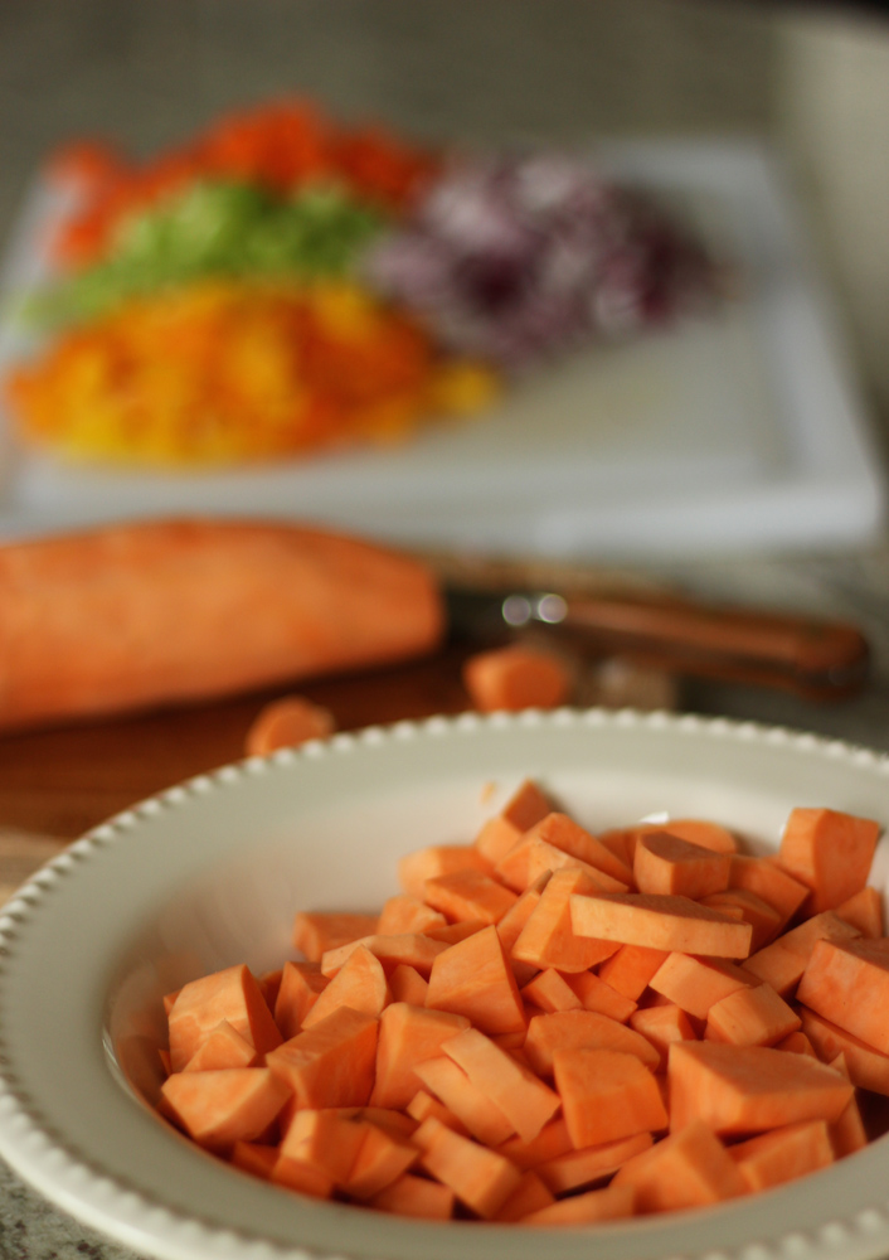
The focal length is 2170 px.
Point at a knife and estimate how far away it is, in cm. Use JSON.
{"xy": [675, 638], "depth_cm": 69.1}
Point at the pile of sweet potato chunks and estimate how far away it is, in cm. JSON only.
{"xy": [558, 1023], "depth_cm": 46.3}
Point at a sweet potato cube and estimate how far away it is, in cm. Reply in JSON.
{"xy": [749, 1088], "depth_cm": 42.8}
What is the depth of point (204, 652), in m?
0.69
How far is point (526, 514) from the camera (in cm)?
95.1
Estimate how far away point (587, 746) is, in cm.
57.0
